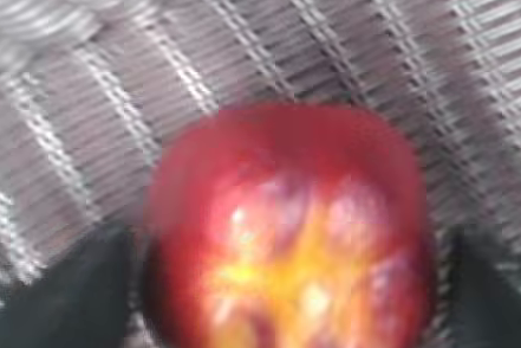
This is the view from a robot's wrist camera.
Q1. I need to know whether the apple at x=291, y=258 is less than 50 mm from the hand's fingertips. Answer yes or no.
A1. Yes

